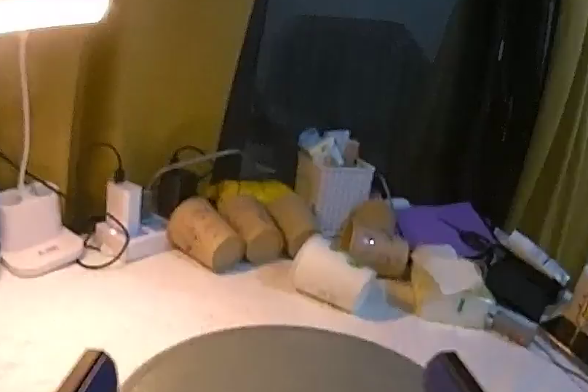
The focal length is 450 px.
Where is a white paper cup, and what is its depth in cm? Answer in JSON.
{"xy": [324, 273], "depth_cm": 51.4}
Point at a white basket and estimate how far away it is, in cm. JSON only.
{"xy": [332, 191], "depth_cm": 67.9}
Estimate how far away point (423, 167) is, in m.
1.248
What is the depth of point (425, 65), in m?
1.063
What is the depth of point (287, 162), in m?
0.805
